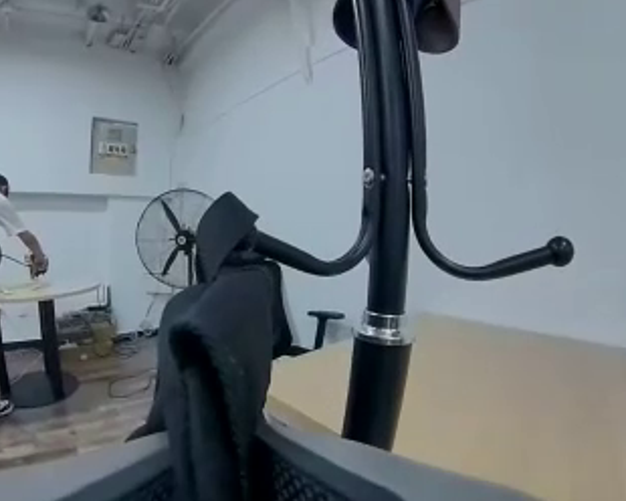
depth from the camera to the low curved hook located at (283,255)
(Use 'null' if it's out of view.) I'd estimate 0.6 feet.
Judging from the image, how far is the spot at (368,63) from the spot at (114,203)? About 9.4 feet, straight-line.
